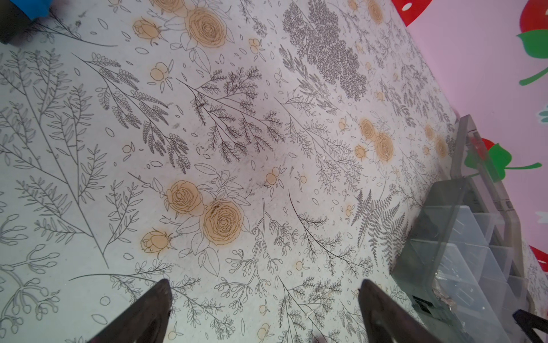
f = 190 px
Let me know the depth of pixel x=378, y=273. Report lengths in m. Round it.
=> Looks like 0.26 m.
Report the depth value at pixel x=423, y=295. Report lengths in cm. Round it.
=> The camera is 24 cm from pixel x=423, y=295.
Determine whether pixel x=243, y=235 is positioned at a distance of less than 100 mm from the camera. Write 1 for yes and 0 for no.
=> 0
